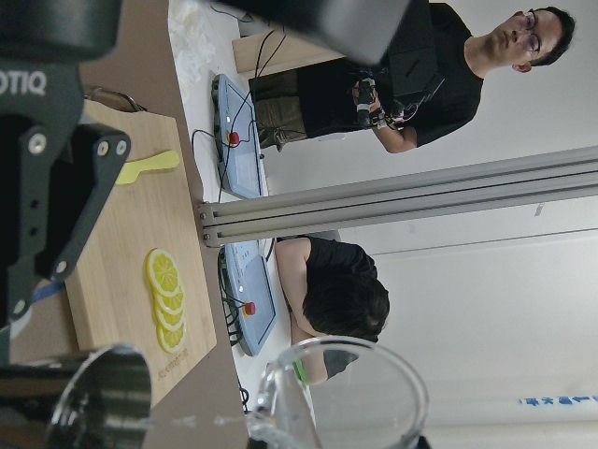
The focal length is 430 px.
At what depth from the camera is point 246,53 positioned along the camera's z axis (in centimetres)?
122.9

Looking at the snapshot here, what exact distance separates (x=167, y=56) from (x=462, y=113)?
1.209 meters

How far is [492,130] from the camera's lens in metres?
2.315

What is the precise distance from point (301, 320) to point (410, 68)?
799mm

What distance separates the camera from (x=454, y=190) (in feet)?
1.899

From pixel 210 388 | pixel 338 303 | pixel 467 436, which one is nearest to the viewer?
pixel 210 388

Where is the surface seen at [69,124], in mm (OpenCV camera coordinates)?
(-70, -30, 132)

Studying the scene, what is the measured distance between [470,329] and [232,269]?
2.024m

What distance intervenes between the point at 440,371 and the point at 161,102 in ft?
8.185

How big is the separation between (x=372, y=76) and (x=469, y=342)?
1.814 meters

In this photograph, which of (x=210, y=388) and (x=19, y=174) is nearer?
(x=19, y=174)

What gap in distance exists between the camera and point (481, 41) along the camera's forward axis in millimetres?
1473

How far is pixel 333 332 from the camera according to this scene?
129.9 centimetres

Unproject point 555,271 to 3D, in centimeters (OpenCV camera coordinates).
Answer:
(140.5, 26.8, 237.4)

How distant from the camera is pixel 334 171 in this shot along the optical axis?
251.2 cm

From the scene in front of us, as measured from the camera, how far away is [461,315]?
8.285 feet

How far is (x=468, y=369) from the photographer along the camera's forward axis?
2567 millimetres

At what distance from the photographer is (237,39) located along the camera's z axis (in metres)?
1.229

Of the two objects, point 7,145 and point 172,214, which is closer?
point 7,145

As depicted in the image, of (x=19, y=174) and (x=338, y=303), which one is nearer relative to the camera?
(x=19, y=174)

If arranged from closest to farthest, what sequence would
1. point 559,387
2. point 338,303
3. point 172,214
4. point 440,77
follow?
point 172,214, point 440,77, point 338,303, point 559,387

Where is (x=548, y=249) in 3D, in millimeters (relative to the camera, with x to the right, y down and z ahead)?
(1362, 144, 2362)

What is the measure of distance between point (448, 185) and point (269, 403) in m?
0.501
